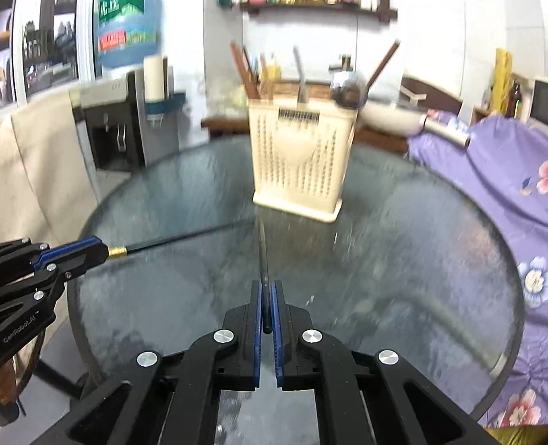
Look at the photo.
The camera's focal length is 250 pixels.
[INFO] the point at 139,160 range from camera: 84.4cm
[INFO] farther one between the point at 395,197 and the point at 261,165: the point at 395,197
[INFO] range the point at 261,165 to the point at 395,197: 25.6cm
